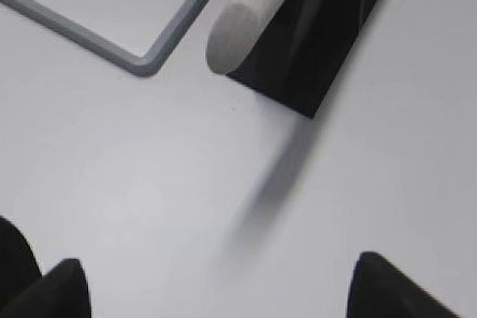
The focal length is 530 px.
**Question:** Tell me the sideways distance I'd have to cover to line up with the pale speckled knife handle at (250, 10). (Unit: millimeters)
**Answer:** 14 right

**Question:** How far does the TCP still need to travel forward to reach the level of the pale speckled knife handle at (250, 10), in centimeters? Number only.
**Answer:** 11.9

